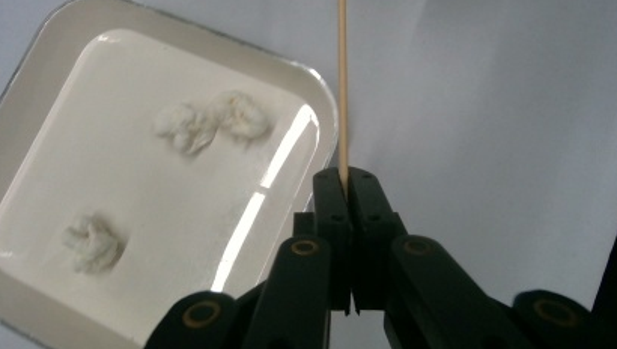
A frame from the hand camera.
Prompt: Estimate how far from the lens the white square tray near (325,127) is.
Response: 5.8 inches

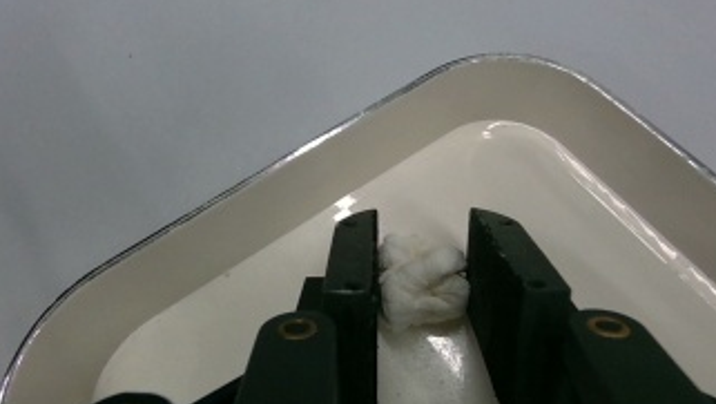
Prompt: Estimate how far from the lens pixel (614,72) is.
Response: 5.6 inches

